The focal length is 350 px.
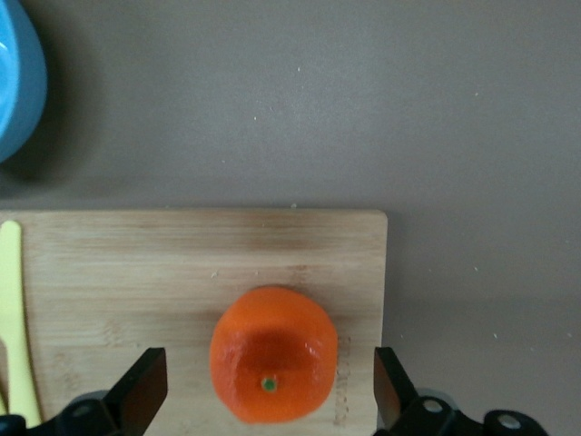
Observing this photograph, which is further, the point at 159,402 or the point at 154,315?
the point at 154,315

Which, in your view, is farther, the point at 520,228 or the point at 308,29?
the point at 520,228

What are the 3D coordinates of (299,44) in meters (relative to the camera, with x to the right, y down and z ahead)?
(0.004, -0.112, 0.222)

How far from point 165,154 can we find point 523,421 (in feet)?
0.73

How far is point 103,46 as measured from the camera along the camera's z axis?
218mm

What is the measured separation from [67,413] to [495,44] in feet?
0.95

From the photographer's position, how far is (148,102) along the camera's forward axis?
225 millimetres

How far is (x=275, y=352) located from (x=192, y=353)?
0.08 m

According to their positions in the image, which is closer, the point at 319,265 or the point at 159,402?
the point at 159,402

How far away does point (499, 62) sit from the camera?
0.23 m

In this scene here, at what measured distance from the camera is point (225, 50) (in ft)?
0.73

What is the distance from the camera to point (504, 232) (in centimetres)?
24.5

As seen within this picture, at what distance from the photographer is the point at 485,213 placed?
0.24 meters

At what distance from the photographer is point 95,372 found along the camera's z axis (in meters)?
0.24

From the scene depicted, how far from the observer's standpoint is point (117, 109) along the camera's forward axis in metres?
0.22

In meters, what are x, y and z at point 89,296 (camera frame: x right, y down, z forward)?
(-0.133, 0.049, 0.228)

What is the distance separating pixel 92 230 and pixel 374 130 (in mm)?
193

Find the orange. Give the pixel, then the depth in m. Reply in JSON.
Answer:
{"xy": [272, 356], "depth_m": 0.180}
